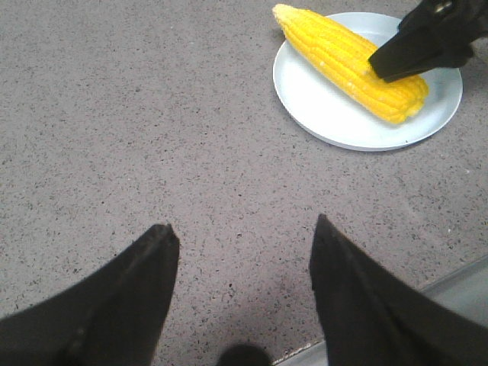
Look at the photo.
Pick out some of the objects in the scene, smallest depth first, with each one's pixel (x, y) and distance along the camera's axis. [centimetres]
- yellow corn cob: [341, 55]; 36.0 cm
- white plate: [317, 105]; 38.0 cm

